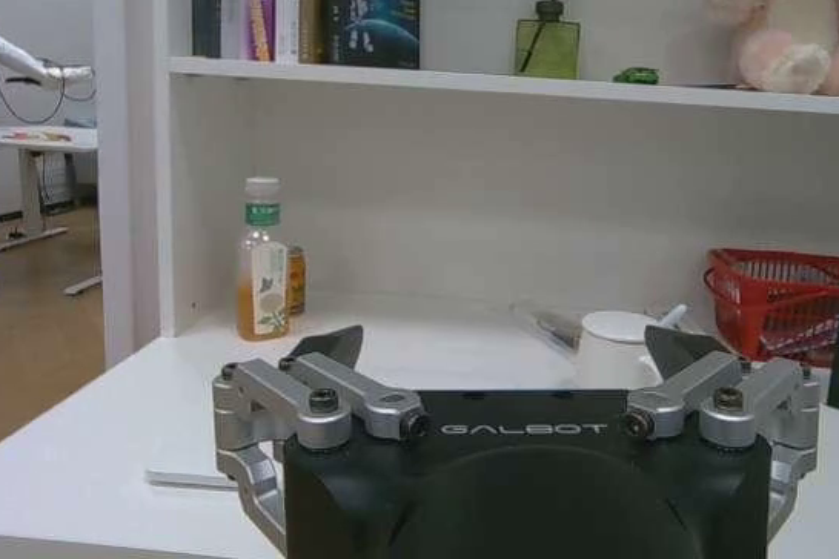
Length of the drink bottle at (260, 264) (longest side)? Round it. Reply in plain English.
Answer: Roughly 0.20 m at its longest.
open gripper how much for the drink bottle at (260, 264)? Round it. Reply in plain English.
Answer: Around 0.06 m, I'd say.
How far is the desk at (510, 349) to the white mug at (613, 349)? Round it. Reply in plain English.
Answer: Around 0.21 m, point to point.
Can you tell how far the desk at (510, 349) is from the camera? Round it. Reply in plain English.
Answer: About 0.76 m.
